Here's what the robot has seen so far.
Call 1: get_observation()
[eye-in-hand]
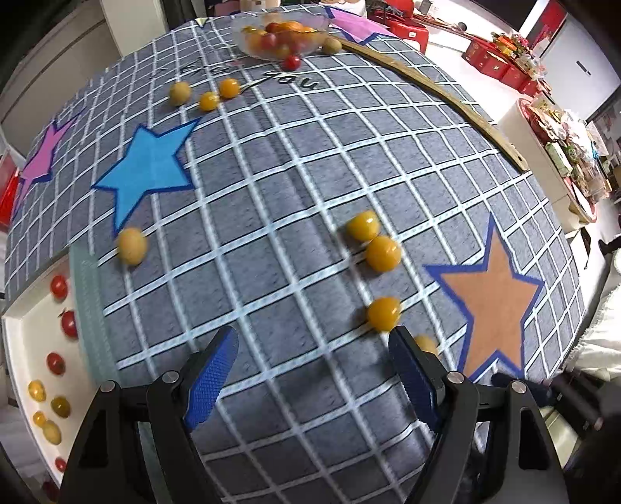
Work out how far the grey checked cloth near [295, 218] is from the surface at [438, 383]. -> About 130 mm apart.
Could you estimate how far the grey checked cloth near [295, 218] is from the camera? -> It's roughly 160 mm from the lens.
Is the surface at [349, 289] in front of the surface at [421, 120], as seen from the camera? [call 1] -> Yep.
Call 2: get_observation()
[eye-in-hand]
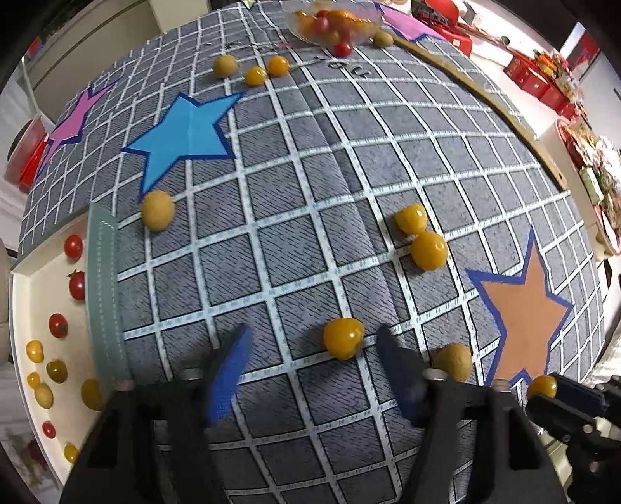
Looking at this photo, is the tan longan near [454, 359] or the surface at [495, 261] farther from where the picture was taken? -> The surface at [495, 261] is deeper.
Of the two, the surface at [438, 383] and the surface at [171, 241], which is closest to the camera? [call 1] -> Looks like the surface at [438, 383].
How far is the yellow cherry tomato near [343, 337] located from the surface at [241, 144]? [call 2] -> Just about 149 mm.
